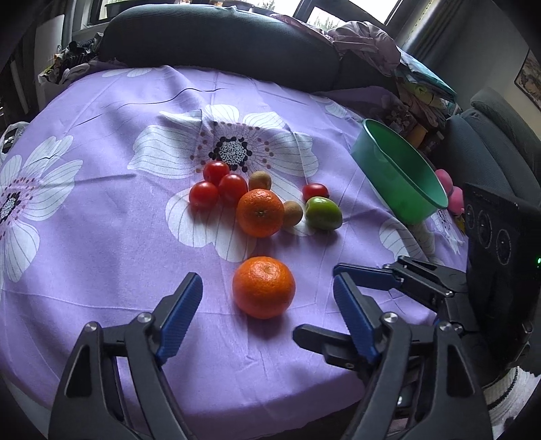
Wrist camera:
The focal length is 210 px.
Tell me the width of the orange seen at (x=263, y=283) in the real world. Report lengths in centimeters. 4.3cm
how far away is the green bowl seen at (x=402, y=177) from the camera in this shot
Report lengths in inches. 8.6in
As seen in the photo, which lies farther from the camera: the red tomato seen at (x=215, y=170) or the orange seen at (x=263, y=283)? the red tomato
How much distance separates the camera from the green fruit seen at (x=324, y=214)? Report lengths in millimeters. 206mm
